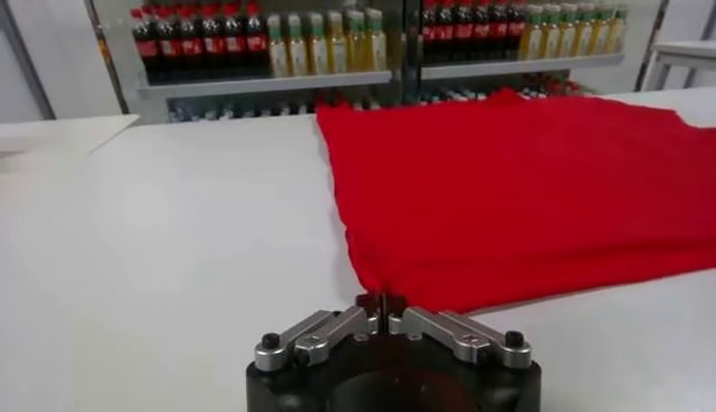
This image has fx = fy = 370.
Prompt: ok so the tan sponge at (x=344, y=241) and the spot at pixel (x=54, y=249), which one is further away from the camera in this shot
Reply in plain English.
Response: There isn't a tan sponge in this view.

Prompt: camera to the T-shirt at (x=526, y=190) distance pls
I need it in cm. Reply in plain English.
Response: Estimated at 35.9cm.

